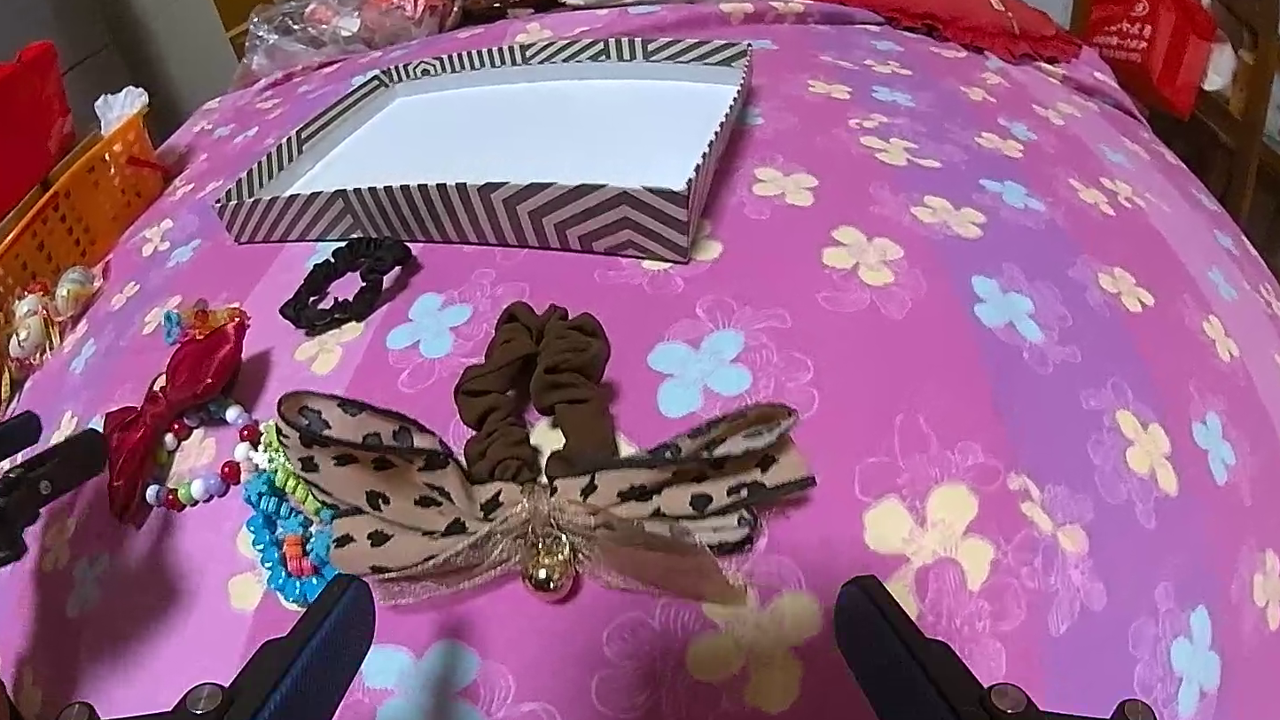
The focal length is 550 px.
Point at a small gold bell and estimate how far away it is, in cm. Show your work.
Location: (549, 573)
Edge pixels: (537, 595), (569, 540)
Span in the image = √((569 − 537)² + (595 − 540)²) = 64 px
Real span ≈ 1.7 cm
Depth = focal length × real span / span in the image = 550 × 1.7 / 64 = 14.6 cm
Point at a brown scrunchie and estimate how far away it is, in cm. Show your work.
Location: (549, 357)
Edge pixels: (454, 396), (603, 387)
Span in the image = √((603 − 454)² + (396 − 387)²) = 149 px
Real span ≈ 4.9 cm
Depth = focal length × real span / span in the image = 550 × 4.9 / 149 = 18.1 cm
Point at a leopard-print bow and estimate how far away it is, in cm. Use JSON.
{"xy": [647, 521], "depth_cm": 14.2}
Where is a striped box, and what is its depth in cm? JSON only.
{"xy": [569, 217], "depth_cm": 22.1}
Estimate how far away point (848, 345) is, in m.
0.186
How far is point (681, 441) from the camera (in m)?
0.138
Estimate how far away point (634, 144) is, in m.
0.294
